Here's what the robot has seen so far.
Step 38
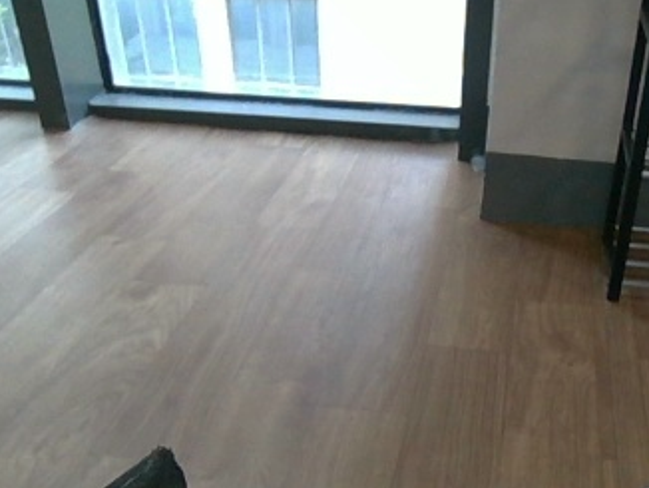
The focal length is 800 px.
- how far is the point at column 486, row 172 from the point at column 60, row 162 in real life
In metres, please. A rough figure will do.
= 0.8
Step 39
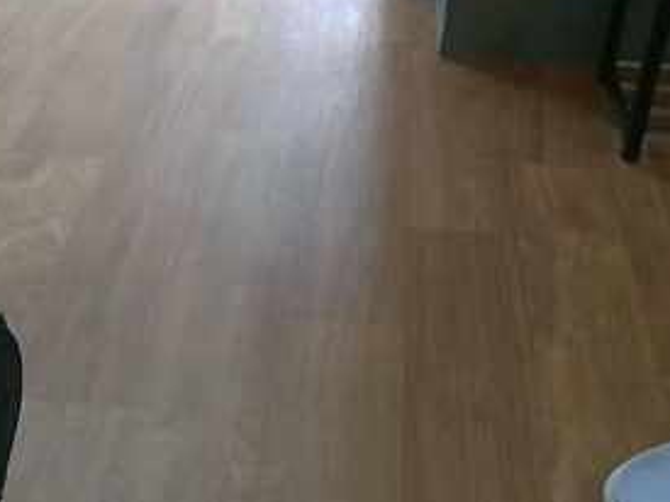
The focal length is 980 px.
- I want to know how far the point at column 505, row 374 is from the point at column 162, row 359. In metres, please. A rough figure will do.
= 0.3
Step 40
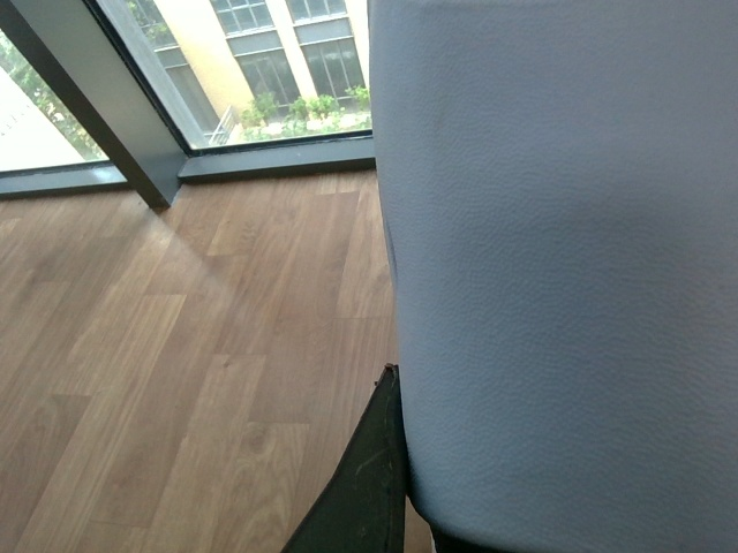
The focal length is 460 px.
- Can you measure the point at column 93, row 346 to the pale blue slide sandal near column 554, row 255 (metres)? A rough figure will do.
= 1.0
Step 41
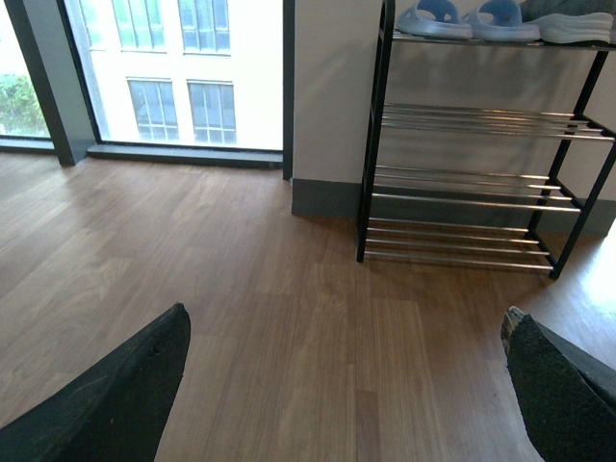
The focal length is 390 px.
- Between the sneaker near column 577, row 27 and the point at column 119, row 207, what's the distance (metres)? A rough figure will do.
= 1.2
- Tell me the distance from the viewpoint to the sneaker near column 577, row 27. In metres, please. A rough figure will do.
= 0.7
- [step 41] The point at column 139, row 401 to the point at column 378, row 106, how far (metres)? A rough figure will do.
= 0.8
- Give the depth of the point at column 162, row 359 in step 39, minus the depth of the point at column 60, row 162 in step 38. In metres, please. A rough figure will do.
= -0.8
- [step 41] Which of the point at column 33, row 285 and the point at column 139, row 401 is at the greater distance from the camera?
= point at column 33, row 285
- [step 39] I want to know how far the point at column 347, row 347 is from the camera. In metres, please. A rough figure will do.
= 0.8
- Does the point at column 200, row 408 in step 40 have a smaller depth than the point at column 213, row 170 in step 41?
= yes
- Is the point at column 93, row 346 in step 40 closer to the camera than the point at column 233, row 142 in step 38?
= yes
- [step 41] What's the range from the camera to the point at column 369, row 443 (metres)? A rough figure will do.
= 0.6
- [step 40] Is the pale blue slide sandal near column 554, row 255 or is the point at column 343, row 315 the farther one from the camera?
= point at column 343, row 315
